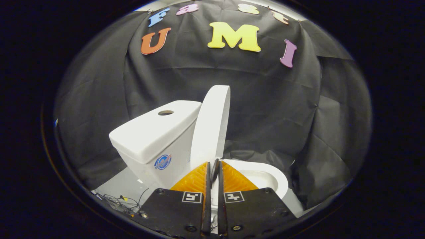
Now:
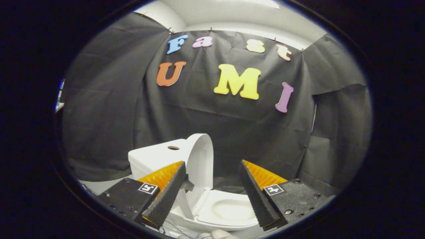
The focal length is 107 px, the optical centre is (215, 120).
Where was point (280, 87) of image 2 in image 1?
[282, 43]
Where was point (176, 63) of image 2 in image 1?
[160, 31]
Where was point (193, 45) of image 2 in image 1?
[177, 13]
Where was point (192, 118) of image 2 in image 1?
[187, 78]
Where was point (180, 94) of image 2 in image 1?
[170, 56]
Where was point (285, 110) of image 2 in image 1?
[290, 65]
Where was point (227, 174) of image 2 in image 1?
[234, 136]
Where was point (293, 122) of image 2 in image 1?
[301, 78]
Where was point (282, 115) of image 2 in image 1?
[288, 70]
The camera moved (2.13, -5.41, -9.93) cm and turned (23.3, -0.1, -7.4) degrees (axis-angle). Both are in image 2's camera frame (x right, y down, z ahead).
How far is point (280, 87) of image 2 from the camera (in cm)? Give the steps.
Match in image 1: (282, 43)
Lens distortion: too large to triangulate
Depth ≈ 82.8 cm
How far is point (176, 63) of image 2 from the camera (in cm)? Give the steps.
Match in image 1: (160, 31)
Lens distortion: too large to triangulate
Depth ≈ 98.0 cm
